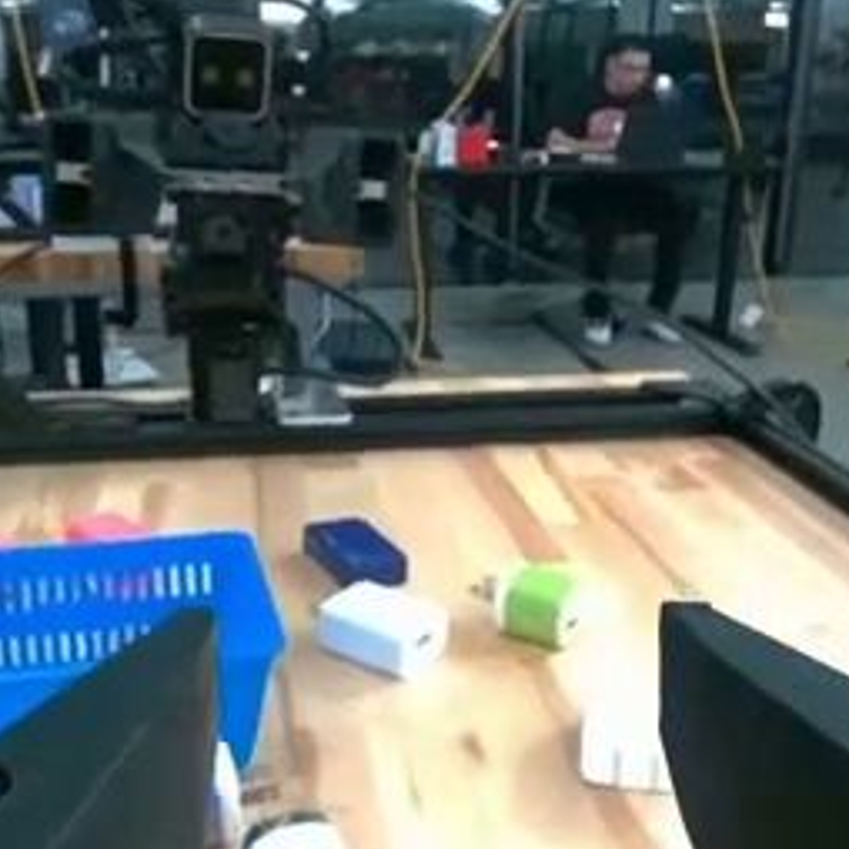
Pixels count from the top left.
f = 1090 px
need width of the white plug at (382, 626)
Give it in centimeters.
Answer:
3.9 cm
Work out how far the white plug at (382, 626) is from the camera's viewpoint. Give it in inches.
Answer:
18.7 in
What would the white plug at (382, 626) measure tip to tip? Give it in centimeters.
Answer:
5.8 cm
